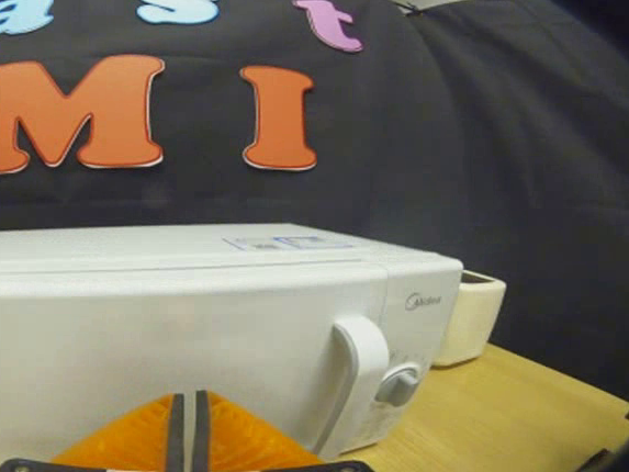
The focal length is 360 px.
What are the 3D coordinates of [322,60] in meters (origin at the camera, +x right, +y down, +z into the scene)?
(0.058, -0.466, 0.753)

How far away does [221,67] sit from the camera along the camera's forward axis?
0.630 metres

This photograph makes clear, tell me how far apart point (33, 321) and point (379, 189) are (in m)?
0.822

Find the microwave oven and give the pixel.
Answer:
(132, 340)

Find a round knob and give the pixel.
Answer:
(399,385)

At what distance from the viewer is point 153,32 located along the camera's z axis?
0.559 meters

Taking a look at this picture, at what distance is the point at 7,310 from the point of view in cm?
10.3

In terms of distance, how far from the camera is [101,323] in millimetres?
125

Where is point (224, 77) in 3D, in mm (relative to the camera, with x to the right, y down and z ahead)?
(-153, -371, 638)

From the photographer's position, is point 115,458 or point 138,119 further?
point 138,119

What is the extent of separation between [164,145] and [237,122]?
0.158 metres

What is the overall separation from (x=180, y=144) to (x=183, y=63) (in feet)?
0.650

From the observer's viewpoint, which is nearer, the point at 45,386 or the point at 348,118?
the point at 45,386

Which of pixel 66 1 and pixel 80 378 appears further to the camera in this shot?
pixel 66 1

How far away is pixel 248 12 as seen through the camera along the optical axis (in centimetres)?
65.7

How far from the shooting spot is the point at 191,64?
0.597m

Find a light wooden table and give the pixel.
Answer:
[496,418]

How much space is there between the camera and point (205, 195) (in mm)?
647

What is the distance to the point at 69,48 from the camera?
485 mm

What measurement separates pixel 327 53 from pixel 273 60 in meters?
0.156
